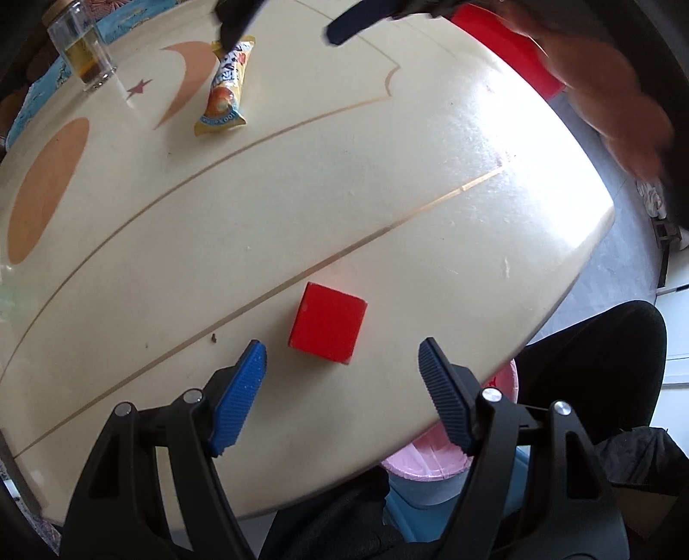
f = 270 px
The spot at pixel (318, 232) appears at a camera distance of 15 cm.
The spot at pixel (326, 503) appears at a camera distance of 28 cm.
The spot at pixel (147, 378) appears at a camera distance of 12 cm.
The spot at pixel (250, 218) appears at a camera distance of 15 cm.
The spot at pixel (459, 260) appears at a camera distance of 16 cm.
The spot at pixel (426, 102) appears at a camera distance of 19 cm.
